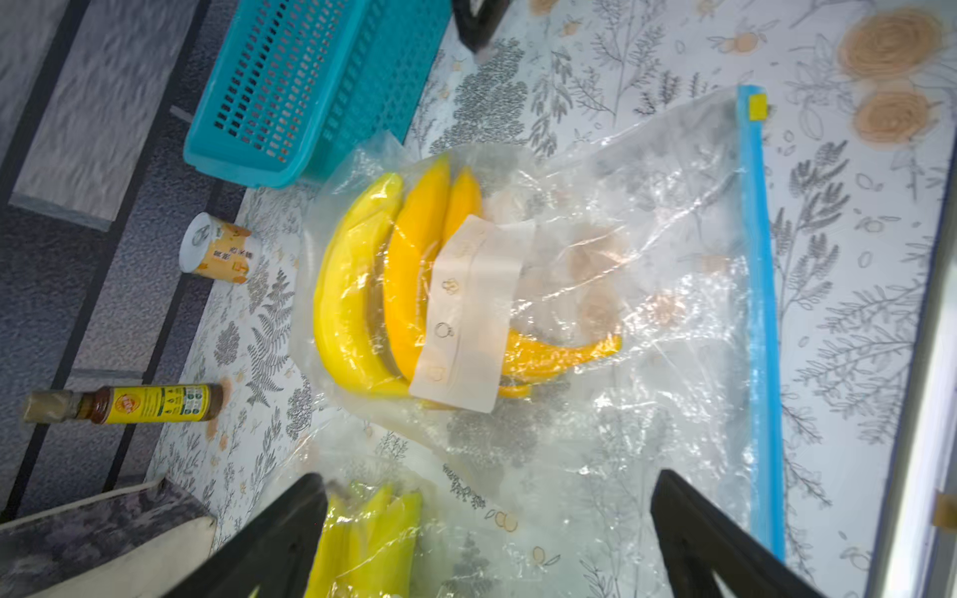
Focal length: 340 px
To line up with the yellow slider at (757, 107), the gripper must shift right.
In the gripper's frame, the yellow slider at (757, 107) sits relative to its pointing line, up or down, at 9.2 cm up.
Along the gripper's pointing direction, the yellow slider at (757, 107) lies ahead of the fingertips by 15.8 cm.
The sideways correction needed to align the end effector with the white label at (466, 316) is 1.0 cm to the left.
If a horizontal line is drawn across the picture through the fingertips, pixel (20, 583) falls below it.
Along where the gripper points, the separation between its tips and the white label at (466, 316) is 11.7 cm.
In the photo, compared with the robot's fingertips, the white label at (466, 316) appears higher.
